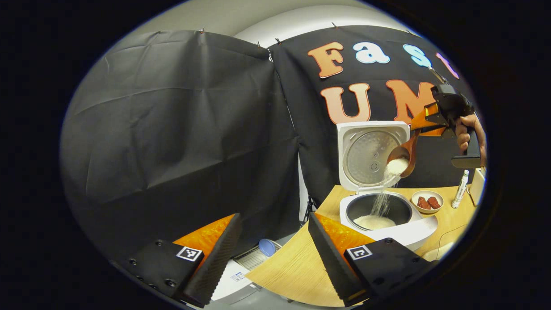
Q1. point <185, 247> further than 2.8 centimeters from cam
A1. yes

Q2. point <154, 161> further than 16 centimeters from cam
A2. yes

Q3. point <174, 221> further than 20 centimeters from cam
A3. yes

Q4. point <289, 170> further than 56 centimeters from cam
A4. yes

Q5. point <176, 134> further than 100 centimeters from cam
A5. no

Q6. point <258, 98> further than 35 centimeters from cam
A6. yes

